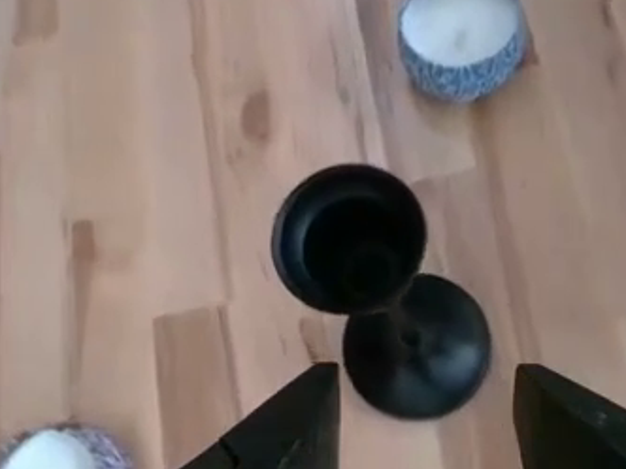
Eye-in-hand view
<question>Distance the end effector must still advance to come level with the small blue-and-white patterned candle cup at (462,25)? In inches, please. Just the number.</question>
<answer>9.1</answer>
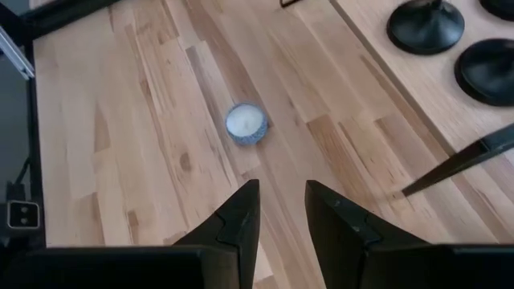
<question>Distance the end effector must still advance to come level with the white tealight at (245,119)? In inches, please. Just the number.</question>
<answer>11.3</answer>
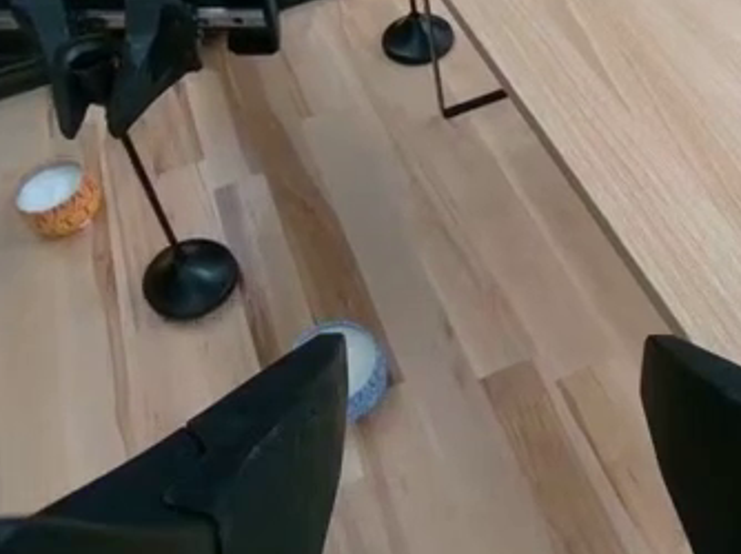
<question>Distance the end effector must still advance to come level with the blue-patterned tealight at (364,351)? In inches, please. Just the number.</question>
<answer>12.3</answer>
